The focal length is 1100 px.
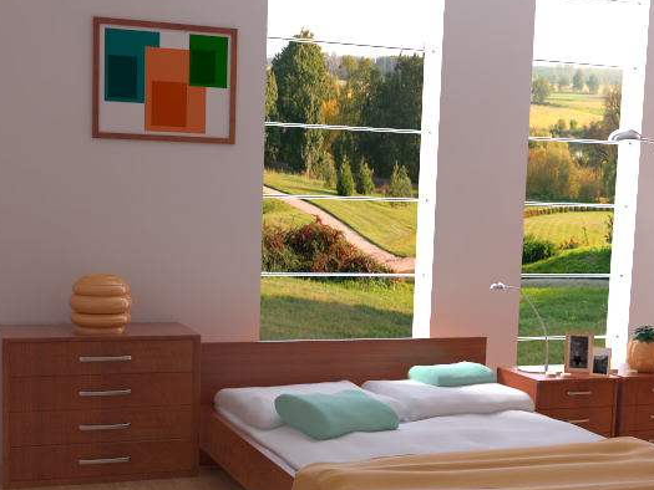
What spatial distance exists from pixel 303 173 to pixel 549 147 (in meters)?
1.75

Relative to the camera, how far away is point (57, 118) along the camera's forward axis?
189 inches

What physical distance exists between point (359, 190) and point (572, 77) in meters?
1.68

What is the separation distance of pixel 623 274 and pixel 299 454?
9.08 feet

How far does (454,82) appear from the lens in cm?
548

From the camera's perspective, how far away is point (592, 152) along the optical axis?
775 cm

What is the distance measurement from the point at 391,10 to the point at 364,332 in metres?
2.19

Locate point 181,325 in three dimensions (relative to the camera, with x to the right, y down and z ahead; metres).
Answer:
(-0.66, 0.36, 4.96)

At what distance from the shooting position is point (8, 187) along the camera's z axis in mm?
4752

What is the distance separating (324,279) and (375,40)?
164cm

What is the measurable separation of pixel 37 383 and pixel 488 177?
246cm

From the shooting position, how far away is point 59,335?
4518mm

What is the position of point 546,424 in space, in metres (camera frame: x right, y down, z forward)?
(0.91, 0.74, 4.53)

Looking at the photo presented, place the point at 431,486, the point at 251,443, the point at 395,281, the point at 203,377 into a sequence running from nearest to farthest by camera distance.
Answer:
the point at 431,486
the point at 251,443
the point at 203,377
the point at 395,281

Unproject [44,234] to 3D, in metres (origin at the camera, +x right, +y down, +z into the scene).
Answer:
(-1.23, -0.04, 4.81)

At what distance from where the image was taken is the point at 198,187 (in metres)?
5.05

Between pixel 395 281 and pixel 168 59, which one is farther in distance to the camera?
pixel 395 281

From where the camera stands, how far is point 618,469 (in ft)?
12.2

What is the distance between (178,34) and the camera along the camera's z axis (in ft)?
16.3

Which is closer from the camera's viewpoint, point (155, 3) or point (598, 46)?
point (155, 3)

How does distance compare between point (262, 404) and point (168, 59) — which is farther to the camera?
point (168, 59)

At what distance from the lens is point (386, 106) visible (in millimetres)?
7569

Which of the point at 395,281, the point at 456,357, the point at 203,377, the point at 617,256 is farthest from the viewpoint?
the point at 395,281
